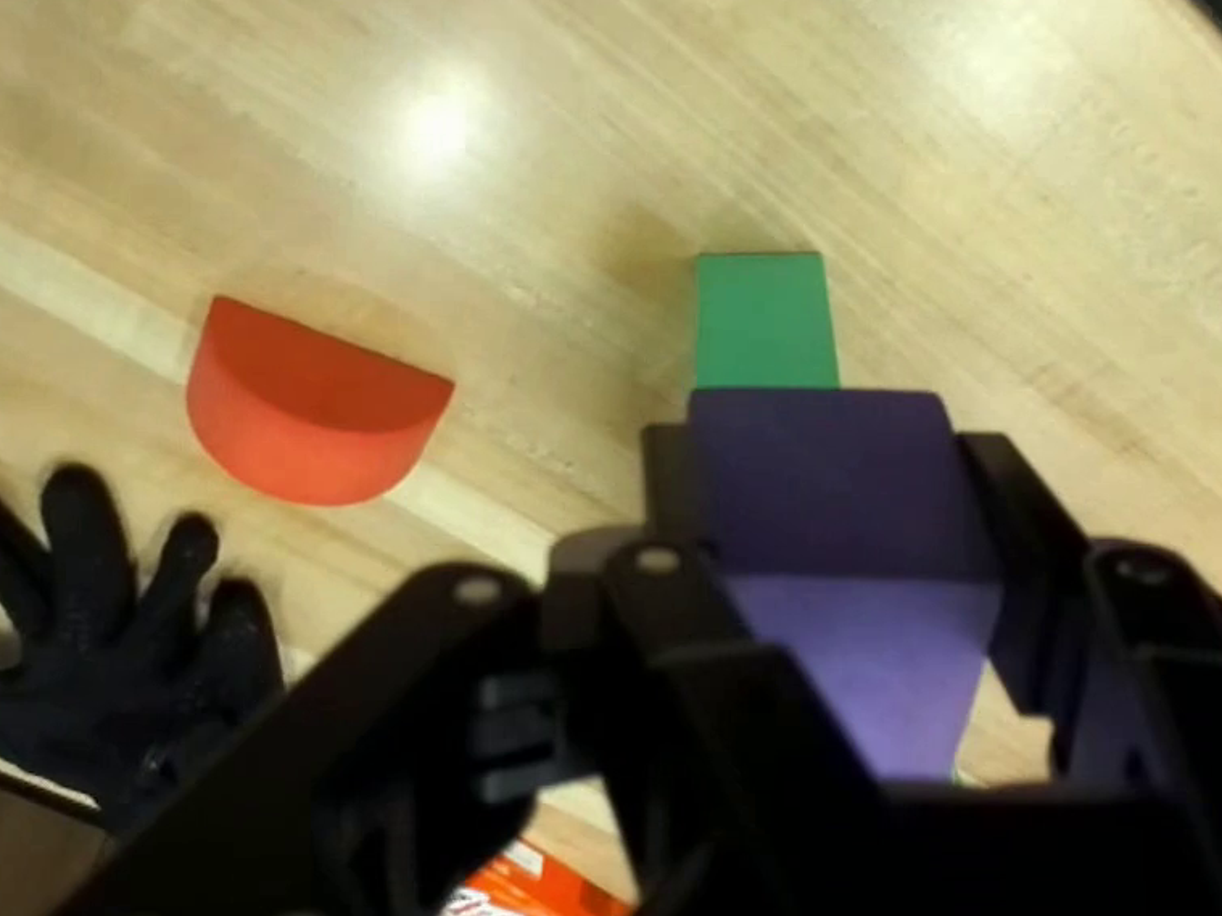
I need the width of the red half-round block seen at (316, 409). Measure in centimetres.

7.4 cm

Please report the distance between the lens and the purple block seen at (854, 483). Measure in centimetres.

15.5 cm

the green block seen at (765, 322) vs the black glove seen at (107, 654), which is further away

the black glove

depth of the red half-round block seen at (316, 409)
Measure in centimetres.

35.2 cm

